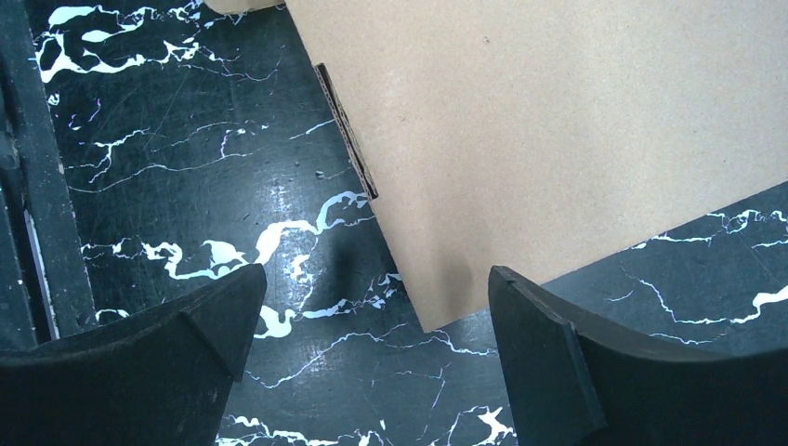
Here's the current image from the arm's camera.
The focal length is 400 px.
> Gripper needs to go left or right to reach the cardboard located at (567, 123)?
right
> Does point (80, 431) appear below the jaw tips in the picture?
yes
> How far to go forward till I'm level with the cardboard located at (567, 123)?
0.056 metres
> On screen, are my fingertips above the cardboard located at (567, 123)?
no
